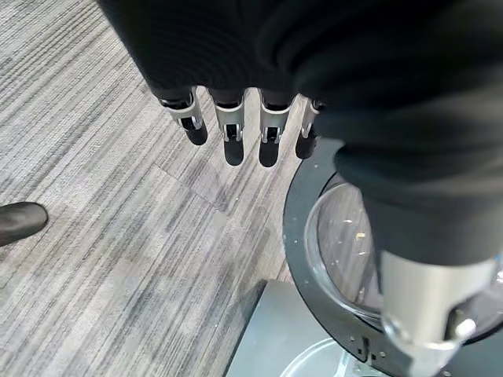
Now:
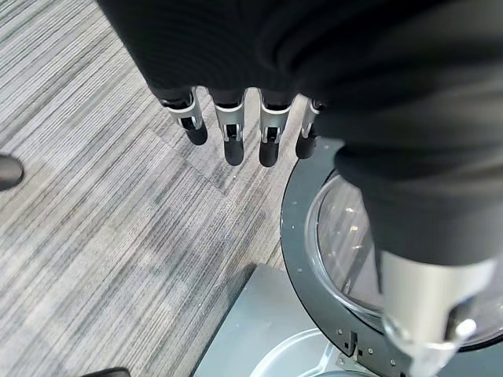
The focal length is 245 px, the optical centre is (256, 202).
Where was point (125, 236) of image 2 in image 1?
[141, 266]
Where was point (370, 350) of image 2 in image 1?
[382, 353]
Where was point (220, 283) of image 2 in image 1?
[233, 303]
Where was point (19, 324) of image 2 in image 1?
[50, 359]
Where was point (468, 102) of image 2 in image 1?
on the gripper
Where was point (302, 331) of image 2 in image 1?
[317, 342]
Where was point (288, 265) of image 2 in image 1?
[296, 277]
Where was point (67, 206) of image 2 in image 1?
[88, 244]
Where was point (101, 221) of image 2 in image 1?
[118, 254]
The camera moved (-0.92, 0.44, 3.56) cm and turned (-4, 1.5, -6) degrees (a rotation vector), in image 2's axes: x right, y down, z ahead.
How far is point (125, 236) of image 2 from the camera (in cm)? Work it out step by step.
Same point in image 1: (141, 266)
Lens distortion: small
Corrected for the turn = (141, 266) rotated by (4, -1.5, 6) degrees = (130, 236)
Disparity in x = 130 − 125 = 5 px, too small to triangulate
Estimated depth ≈ 48.4 cm
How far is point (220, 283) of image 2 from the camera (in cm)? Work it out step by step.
Same point in image 1: (233, 303)
Lens distortion: small
Corrected for the turn = (233, 303) rotated by (4, -1.5, 6) degrees = (218, 281)
Disparity in x = 218 − 220 = -2 px, too small to triangulate
Estimated depth ≈ 62.6 cm
